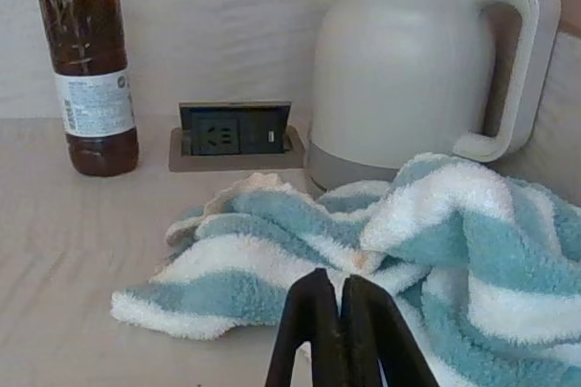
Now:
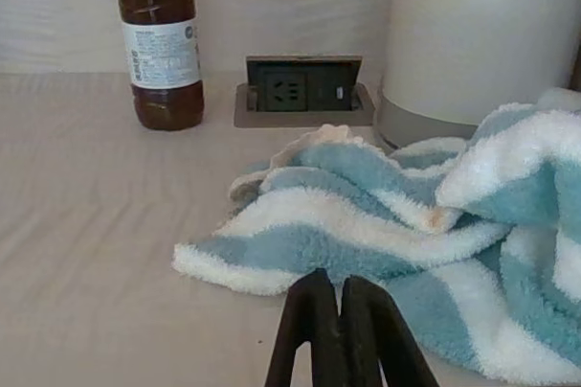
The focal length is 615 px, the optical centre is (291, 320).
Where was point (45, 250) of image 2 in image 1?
out of view
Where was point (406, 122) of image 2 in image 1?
[333, 166]
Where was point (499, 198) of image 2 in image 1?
[416, 243]
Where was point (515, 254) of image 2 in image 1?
[434, 292]
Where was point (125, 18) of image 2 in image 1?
[58, 70]
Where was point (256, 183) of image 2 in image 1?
[191, 229]
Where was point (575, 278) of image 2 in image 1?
[487, 315]
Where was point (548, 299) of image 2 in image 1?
[466, 334]
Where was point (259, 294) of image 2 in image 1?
[197, 339]
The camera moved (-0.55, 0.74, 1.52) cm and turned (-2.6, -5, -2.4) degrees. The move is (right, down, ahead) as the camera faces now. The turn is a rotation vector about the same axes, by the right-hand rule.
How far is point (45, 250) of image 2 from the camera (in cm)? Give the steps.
Same point in image 1: out of view, so can't triangulate
Depth by eye ~ 40.0 cm
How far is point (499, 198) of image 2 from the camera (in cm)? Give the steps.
Same point in image 1: (416, 243)
Lens distortion: small
Without the rotation = (416, 243) rotated by (2.6, 5, 2.4) degrees = (478, 219)
Shift in x = 478 - 499 = -21 px
Pixels from centre = 478 - 291 = 187 px
Depth = (focal length * move right - pixels from centre * move ahead) / shift = (615 * (-0.55) - 187 * 1.52) / (-21) = (-338.25 - 284.24) / (-21) = -622.49 / (-21) = 29.6 cm
